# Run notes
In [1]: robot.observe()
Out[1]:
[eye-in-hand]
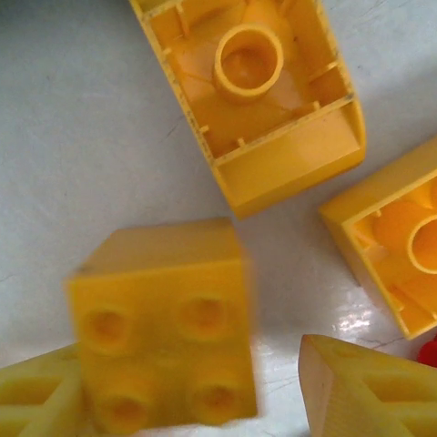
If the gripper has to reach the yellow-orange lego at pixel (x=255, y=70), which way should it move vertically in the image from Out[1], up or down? up
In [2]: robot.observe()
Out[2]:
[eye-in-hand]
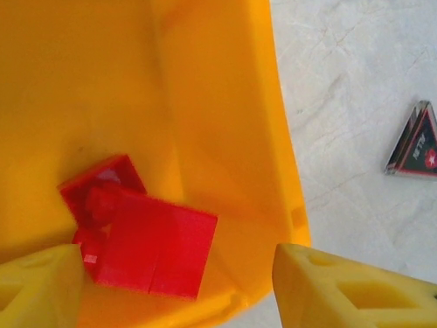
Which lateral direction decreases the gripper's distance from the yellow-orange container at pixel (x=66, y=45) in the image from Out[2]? left
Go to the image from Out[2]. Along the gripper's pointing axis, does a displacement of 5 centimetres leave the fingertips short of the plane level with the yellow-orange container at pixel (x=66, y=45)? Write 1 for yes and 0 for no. 1
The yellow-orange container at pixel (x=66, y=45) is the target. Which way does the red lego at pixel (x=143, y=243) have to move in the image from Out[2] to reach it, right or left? left
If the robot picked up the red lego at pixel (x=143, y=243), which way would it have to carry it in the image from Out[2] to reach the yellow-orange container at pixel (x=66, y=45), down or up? up
